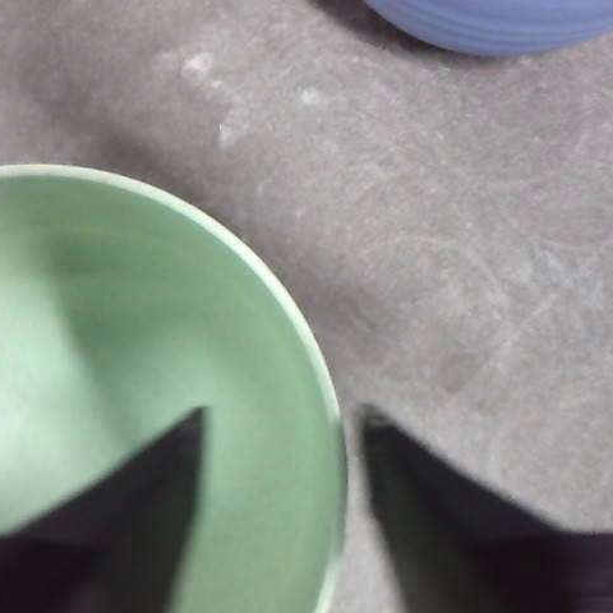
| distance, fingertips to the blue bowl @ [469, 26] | 142 mm |
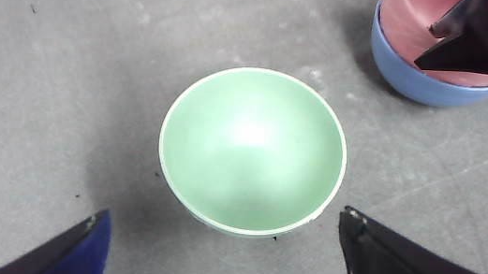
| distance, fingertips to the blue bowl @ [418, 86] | 339 mm |
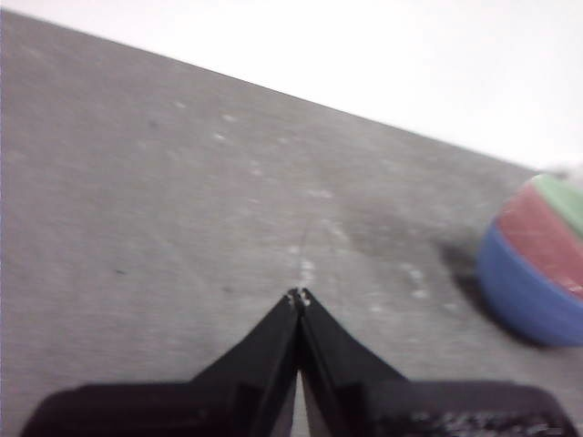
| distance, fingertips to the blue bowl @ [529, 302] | 311 mm |
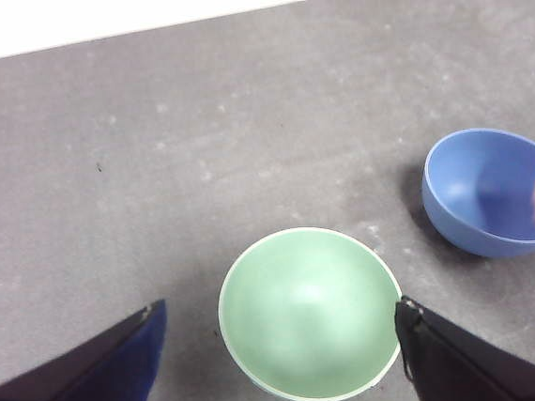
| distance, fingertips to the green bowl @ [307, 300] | 293 mm |
